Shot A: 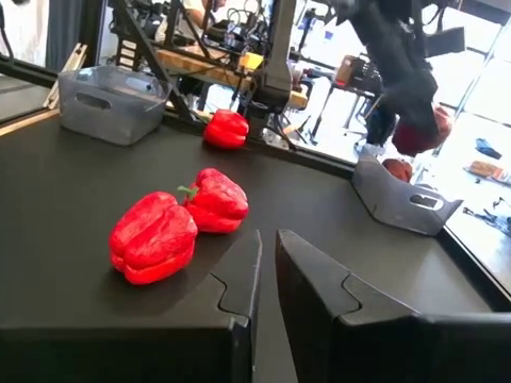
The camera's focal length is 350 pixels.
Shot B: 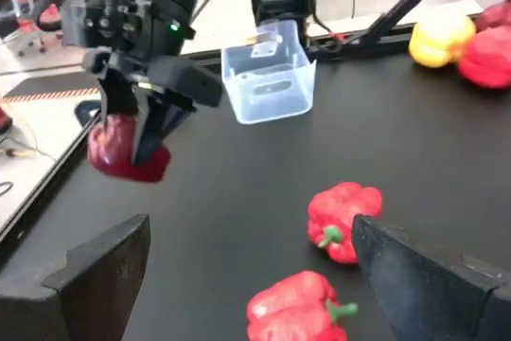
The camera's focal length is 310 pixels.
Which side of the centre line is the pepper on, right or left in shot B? right
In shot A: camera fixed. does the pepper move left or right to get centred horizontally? right
